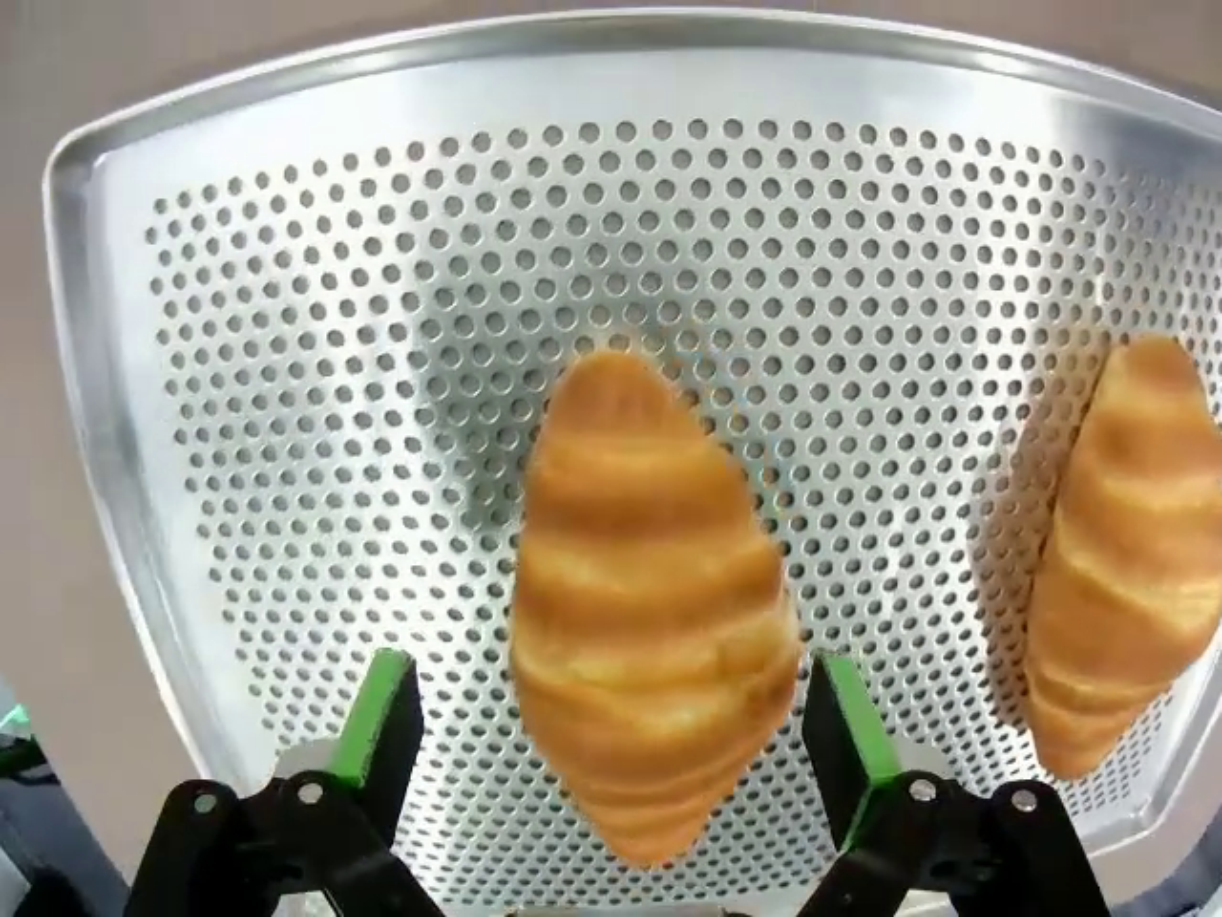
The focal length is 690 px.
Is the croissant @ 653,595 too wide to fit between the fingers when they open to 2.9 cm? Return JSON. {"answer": true}
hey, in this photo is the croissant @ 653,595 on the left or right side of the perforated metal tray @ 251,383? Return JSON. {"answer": "right"}
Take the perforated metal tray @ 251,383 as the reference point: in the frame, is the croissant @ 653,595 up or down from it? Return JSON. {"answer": "down"}
